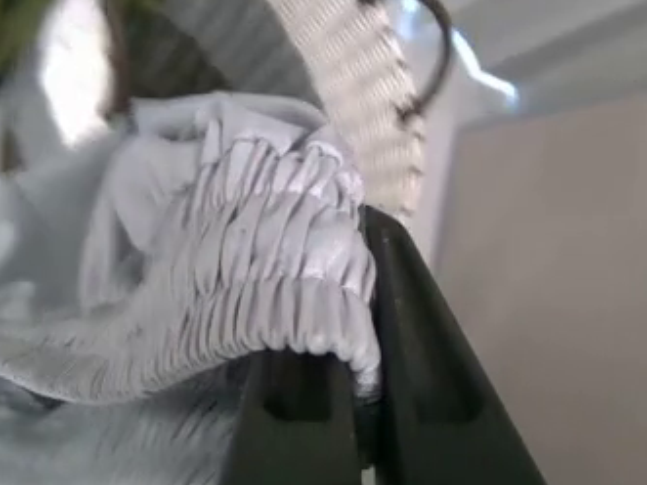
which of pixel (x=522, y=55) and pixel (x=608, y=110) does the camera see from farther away pixel (x=522, y=55)
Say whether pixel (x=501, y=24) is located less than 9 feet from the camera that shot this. yes
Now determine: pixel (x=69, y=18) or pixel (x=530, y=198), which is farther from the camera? pixel (x=530, y=198)
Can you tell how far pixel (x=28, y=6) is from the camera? 1.7 feet
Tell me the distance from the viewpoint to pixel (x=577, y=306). 3.6 feet
